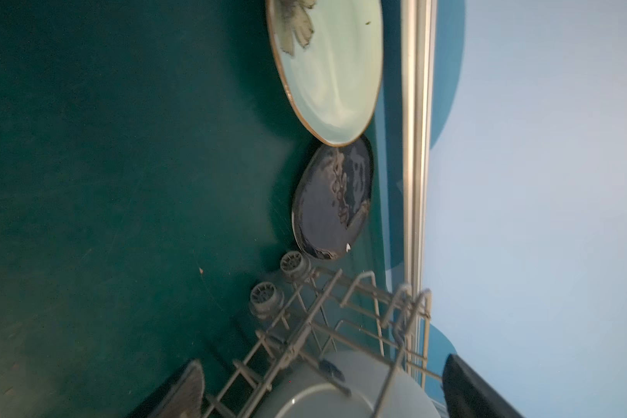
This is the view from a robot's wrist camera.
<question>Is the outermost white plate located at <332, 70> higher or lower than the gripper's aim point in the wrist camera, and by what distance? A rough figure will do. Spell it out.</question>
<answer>up: ten centimetres</answer>
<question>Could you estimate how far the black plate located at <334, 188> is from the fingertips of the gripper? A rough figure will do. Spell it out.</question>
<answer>twenty-five centimetres</answer>
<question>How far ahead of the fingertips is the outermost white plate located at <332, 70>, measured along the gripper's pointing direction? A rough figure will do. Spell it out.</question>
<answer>twenty-six centimetres</answer>
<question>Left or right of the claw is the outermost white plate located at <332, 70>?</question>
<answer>right</answer>
